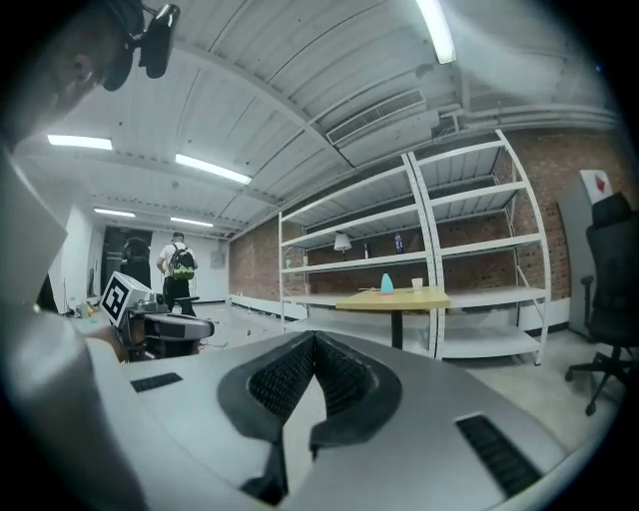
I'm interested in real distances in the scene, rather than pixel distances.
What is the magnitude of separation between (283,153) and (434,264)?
2559 millimetres

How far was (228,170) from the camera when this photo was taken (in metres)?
1.840

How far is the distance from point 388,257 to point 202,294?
6087mm

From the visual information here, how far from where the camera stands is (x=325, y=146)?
1845 mm

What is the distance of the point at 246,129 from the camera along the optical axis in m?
1.585

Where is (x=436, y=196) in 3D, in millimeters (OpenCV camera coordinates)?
(1487, -739, 1515)

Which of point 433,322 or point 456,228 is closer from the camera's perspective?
point 433,322

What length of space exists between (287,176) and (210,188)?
1712 millimetres

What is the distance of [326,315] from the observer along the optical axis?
240.9 centimetres

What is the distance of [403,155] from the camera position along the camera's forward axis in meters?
1.200

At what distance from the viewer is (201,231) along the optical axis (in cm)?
462.3

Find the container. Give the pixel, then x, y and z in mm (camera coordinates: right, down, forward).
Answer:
(386, 284), at (465, 195, 942)

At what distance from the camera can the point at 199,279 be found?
4.699m

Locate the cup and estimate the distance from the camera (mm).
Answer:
(416, 284), 848 mm

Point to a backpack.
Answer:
(181, 264)

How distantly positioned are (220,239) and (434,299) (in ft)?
22.122

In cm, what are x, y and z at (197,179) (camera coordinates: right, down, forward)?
(-219.1, -140.4, 216.8)

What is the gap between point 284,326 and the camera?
2.129 meters

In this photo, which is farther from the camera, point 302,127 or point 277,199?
point 277,199

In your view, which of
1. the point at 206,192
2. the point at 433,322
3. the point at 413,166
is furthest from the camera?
the point at 206,192
